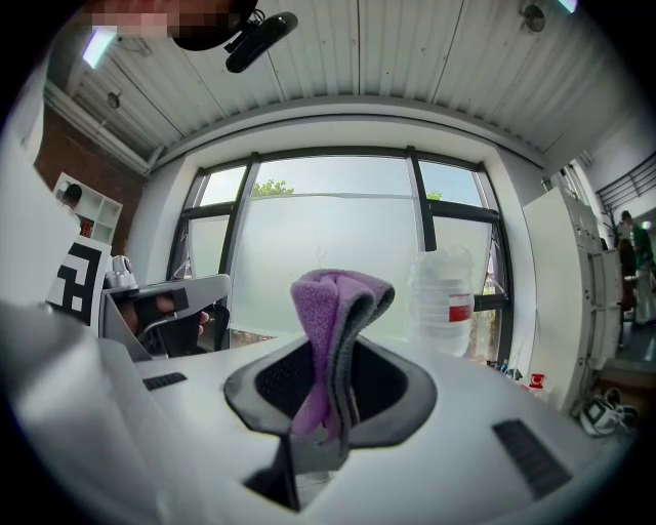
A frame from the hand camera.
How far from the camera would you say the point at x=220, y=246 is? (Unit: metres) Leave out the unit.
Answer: 1.41
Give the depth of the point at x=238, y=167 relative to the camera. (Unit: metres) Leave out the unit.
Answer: 1.57
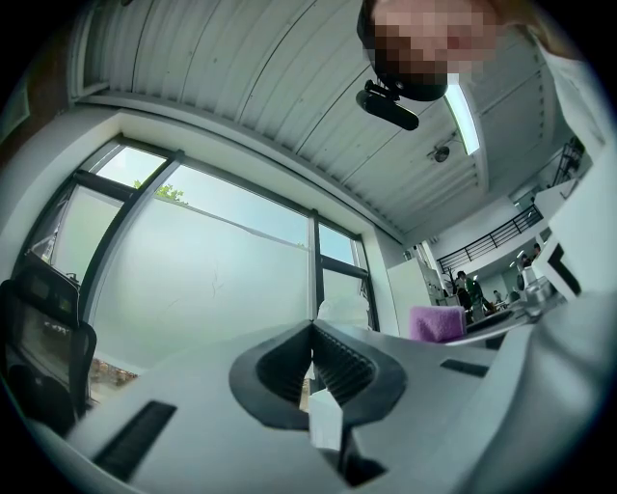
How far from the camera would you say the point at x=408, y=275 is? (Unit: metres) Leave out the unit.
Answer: 1.43
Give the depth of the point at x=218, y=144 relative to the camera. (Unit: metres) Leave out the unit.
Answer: 1.07
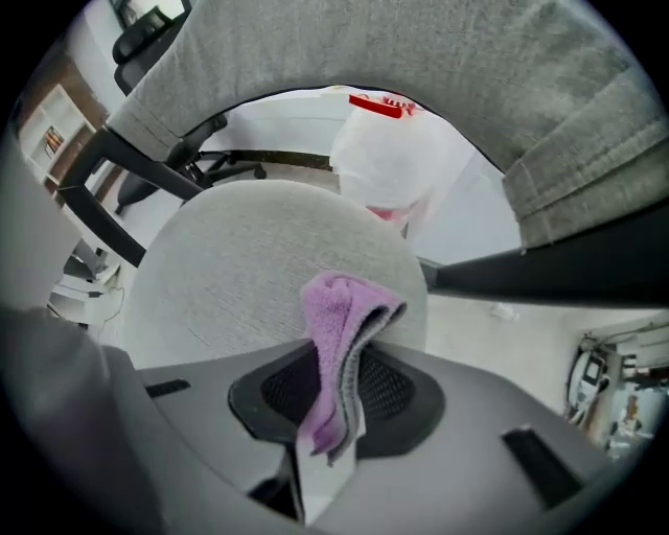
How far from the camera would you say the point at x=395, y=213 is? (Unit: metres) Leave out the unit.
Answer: 0.43
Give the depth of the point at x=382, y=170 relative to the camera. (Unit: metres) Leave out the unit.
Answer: 0.32
